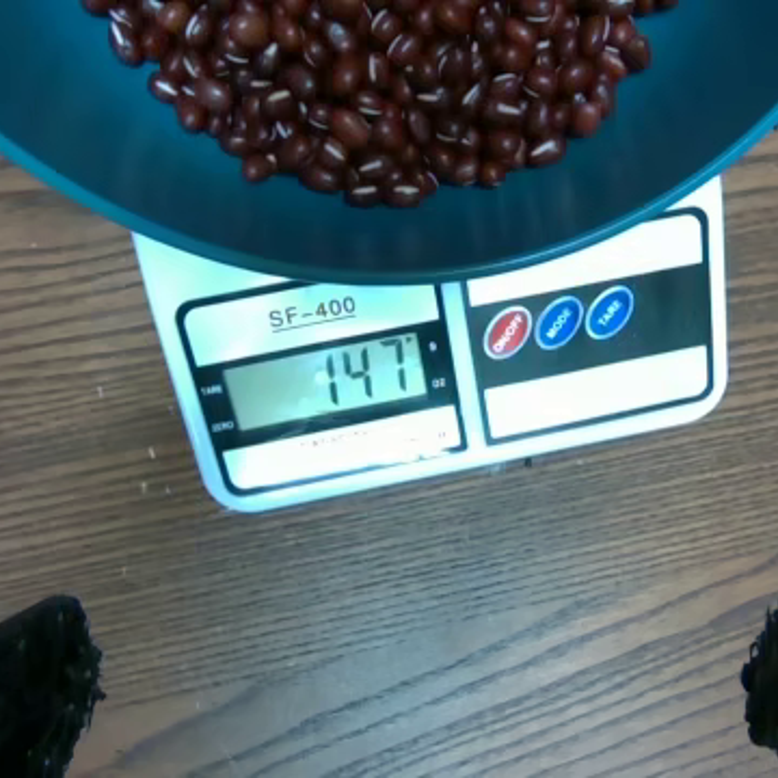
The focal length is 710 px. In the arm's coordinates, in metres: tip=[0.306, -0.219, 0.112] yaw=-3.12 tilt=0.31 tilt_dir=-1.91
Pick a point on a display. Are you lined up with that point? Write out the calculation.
Display: pixel (361, 374)
Going straight down, the gripper lands at: (395, 450)
Gap right in the image ≈ -0.009 m
Gap up in the image ≈ 0.022 m
Image right, in the arm's axes = (cos(yaw), sin(yaw)) = (cos(-3.12), sin(-3.12)) = (-1.000, -0.022)
Image up, in the arm's axes = (-sin(yaw), cos(yaw)) = (0.022, -1.000)
Move = gap right · image right + gap up · image up = -0.009 · (-1.000, -0.022) + 0.022 · (0.022, -1.000) = (0.009, -0.022) m
Target = tip + move = (0.306, -0.219) + (0.009, -0.022) = (0.315, -0.241) m
Length of the move = √(0.009² + (-0.022)²) = 0.024 m
Lined up (within 0.02 m)? 0.024 ≥ 0.02, so no
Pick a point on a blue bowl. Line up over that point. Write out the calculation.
Blue bowl: pixel (11, 57)
Going straight down, the gripper lands at: (395, 450)
Gap right in the image ≈ -0.065 m
Gap up in the image ≈ 0.083 m
Image right, in the arm's axes = (cos(yaw), sin(yaw)) = (cos(-3.12), sin(-3.12)) = (-1.000, -0.022)
Image up, in the arm's axes = (-sin(yaw), cos(yaw)) = (0.022, -1.000)
Move = gap right · image right + gap up · image up = -0.065 · (-1.000, -0.022) + 0.083 · (0.022, -1.000) = (0.067, -0.082) m
Target = tip + move = (0.306, -0.219) + (0.067, -0.082) = (0.373, -0.301) m
Length of the move = √(0.067² + (-0.082)²) = 0.106 m
Already lined up (within 0.02 m)? 0.106 ≥ 0.02, so no
